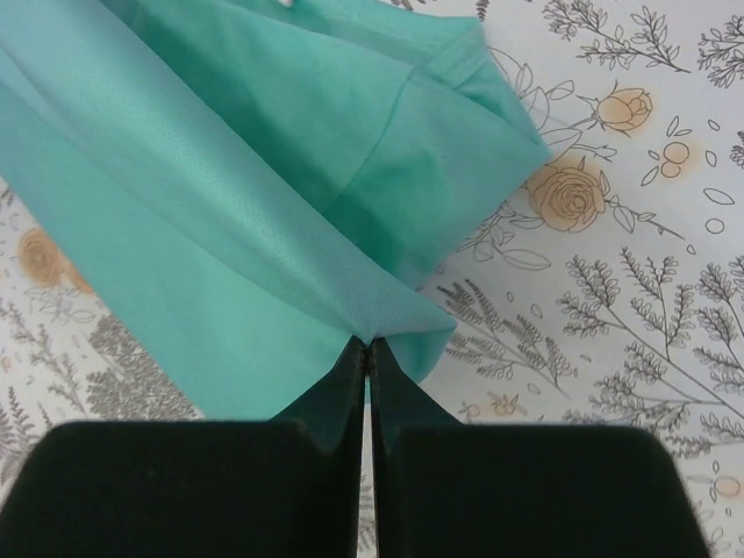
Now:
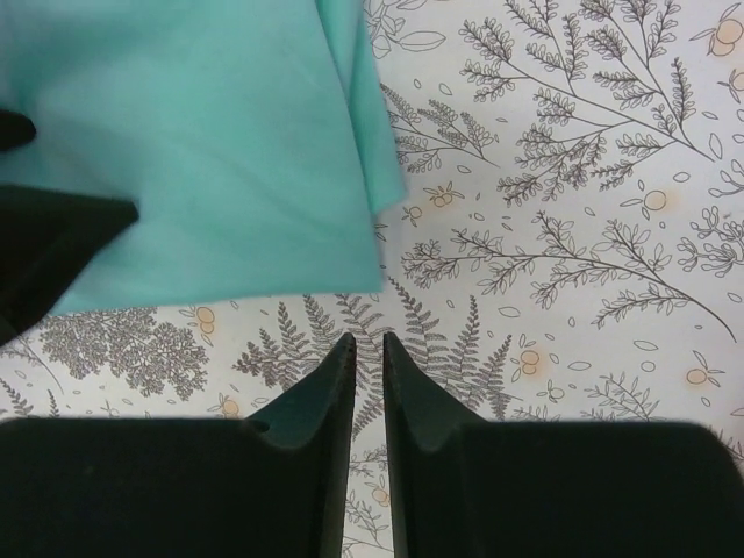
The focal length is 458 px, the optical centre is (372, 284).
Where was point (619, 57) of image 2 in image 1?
[726, 341]
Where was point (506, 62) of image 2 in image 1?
[606, 306]
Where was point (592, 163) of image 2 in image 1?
[668, 428]
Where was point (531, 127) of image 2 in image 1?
[615, 374]
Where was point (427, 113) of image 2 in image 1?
[512, 326]
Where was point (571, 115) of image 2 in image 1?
[659, 377]
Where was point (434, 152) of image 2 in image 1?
[508, 364]
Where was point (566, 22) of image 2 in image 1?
[680, 291]
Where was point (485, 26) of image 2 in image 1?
[594, 267]
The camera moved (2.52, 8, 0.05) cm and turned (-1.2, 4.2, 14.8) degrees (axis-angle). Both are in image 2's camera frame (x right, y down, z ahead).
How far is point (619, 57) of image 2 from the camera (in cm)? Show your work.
Same point in image 1: (726, 341)
Lens distortion: small
Corrected for the turn = (726, 341) rotated by (1.2, -4.2, -14.8) degrees = (677, 245)
Shift in y = 245 - 57 = 188 px
Pixels from centre = 245 - 284 = -39 px
Depth = (focal length * move down - pixels from centre * move ahead) / shift = (458 * 8 - (-39) * 0.05) / 188 = (3664 - (-1.95)) / 188 = 3665.95 / 188 = 19.5 cm
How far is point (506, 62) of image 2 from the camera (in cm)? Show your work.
Same point in image 1: (606, 306)
Lens distortion: small
Corrected for the turn = (606, 306) rotated by (1.2, -4.2, -14.8) degrees = (562, 242)
Shift in y = 242 - 62 = 180 px
Pixels from centre = 242 - 284 = -42 px
Depth = (focal length * move down - pixels from centre * move ahead) / shift = (458 * 8 - (-42) * 0.05) / 180 = (3664 - (-2.1)) / 180 = 3666.1 / 180 = 20.4 cm
